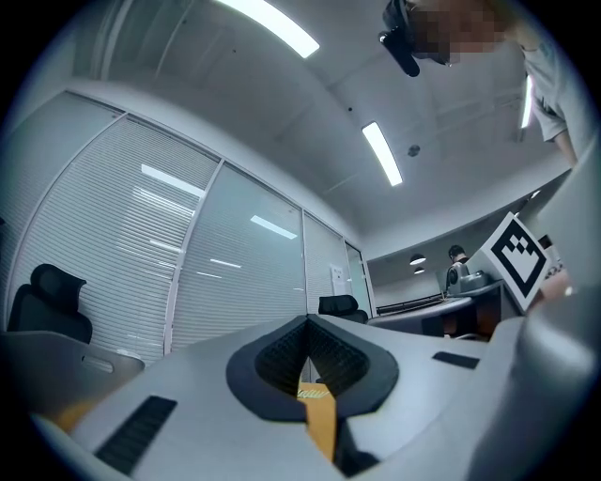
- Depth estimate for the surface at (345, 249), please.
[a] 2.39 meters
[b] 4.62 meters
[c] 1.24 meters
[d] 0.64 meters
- a
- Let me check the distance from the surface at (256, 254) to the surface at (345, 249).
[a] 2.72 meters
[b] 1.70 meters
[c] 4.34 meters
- b
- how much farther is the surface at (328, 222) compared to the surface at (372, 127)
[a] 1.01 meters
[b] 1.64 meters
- a
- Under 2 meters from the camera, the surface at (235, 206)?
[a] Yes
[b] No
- a
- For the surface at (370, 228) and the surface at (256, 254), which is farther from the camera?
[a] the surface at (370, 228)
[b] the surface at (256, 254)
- a
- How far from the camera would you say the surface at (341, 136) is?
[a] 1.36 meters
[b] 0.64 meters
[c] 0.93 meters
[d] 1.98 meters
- d
